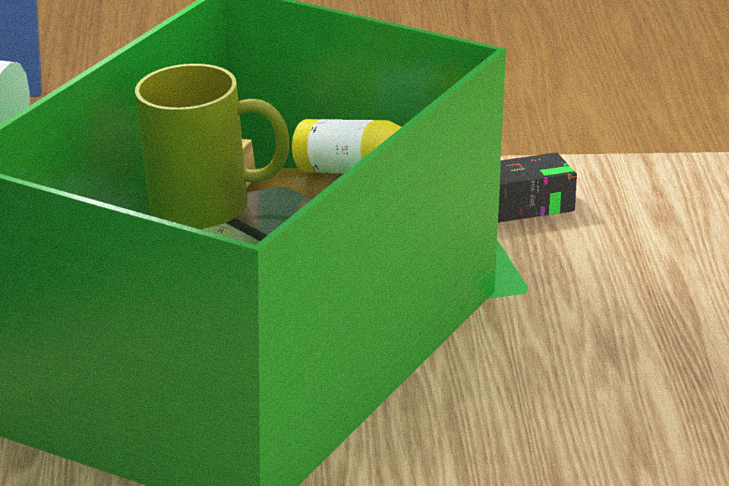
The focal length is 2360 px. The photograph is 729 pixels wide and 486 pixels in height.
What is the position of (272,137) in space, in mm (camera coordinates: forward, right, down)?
(1997, -78, -89)

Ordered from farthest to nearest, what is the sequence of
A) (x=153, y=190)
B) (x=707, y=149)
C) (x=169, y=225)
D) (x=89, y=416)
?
1. (x=707, y=149)
2. (x=153, y=190)
3. (x=89, y=416)
4. (x=169, y=225)

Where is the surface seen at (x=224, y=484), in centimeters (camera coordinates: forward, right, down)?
(166.4, -9.9, 17.0)

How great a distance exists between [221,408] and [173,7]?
2866 millimetres

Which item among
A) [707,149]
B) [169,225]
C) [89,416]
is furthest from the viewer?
[707,149]

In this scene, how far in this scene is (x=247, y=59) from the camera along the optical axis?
1974 millimetres

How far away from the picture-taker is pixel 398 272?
1.772 metres

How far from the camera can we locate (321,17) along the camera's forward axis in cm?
192.0

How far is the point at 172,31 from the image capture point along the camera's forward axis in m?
1.896

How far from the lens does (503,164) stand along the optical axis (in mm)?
2080

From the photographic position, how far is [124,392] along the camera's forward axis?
5.493ft

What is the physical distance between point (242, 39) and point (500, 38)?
240.0cm

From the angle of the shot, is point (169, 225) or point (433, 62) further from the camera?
point (433, 62)

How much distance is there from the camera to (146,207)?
1927 mm

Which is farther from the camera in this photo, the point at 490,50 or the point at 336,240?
the point at 490,50

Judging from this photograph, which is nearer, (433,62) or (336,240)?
(336,240)

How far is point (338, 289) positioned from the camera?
1685 mm

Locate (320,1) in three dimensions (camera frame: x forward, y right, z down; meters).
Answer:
(4.475, -0.084, -0.458)

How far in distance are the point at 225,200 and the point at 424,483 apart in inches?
10.80

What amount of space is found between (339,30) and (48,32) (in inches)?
97.76

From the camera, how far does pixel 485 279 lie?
1933mm

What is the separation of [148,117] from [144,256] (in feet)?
0.649

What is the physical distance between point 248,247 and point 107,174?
0.328 metres
